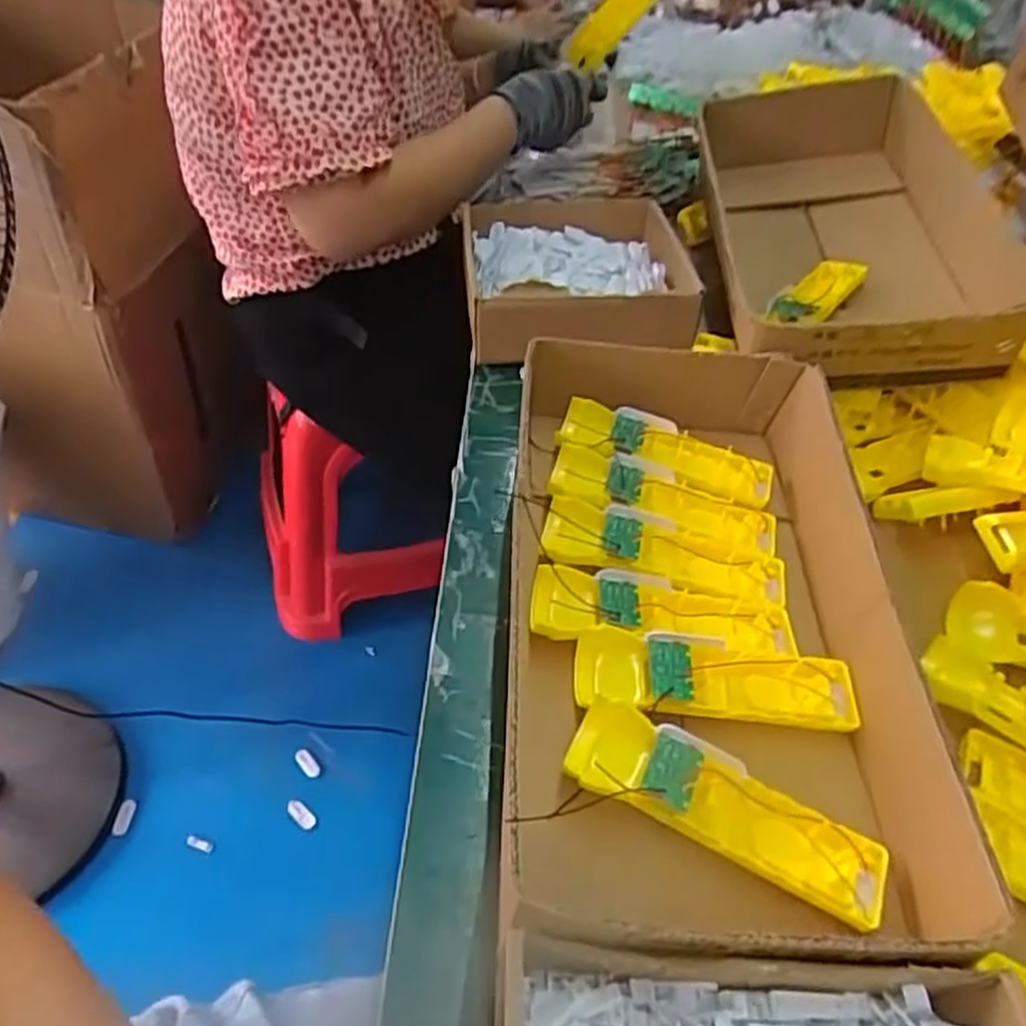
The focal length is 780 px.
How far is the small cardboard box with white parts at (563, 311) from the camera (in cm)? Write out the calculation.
Endpoints: (466, 281), (701, 281)
True size ≈ 24.1 cm
Apparent size = 701 - 466 = 235 px
Depth = focal length × true size / apparent size = 780 × 24.1 / 235 = 80.0 cm
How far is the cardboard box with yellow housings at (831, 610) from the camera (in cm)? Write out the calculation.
Endpoints: (761, 353), (761, 956)
True size ≈ 38.9 cm
Apparent size = 956 - 353 = 603 px
Depth = focal length × true size / apparent size = 780 × 38.9 / 603 = 50.3 cm
